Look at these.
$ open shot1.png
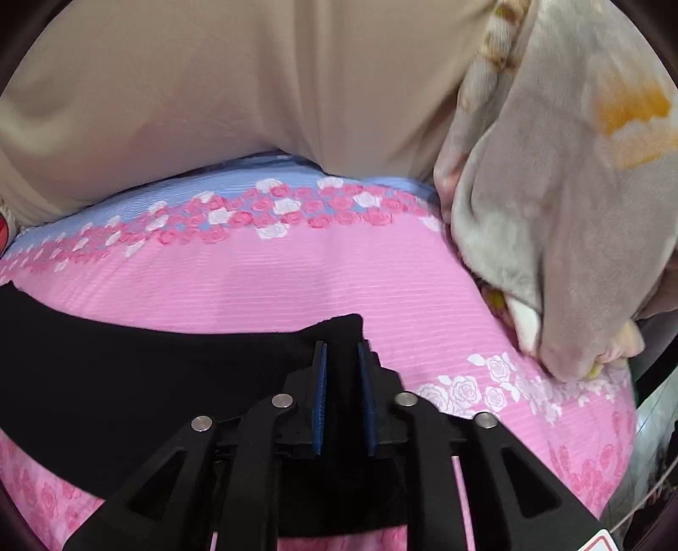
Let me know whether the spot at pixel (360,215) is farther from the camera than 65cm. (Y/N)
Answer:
N
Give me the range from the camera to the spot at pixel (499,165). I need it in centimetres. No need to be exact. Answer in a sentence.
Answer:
The depth of the spot at pixel (499,165) is 22cm.
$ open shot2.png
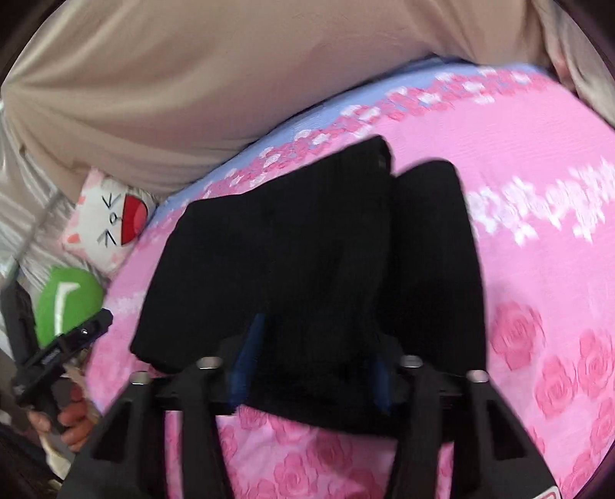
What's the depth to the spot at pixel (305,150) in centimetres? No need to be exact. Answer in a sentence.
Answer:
The spot at pixel (305,150) has a depth from the camera of 36cm.
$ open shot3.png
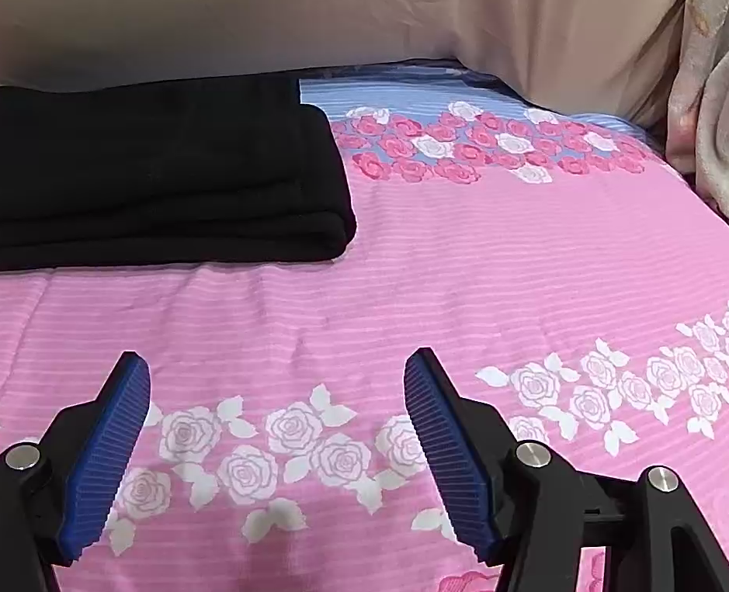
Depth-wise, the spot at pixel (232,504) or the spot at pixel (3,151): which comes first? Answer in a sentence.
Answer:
Weighing the spot at pixel (232,504) against the spot at pixel (3,151) for camera distance, the nearer is the spot at pixel (232,504).
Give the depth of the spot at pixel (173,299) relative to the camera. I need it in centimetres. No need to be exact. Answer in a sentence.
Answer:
From the lens, the spot at pixel (173,299) is about 22cm away.
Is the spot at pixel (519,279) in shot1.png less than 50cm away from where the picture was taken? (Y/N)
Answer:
Y
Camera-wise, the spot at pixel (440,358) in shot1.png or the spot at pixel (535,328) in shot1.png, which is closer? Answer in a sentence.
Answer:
Weighing the spot at pixel (440,358) in shot1.png against the spot at pixel (535,328) in shot1.png for camera distance, the nearer is the spot at pixel (440,358) in shot1.png.
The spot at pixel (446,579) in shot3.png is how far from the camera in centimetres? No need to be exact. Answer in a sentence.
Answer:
The spot at pixel (446,579) in shot3.png is at a depth of 14cm.
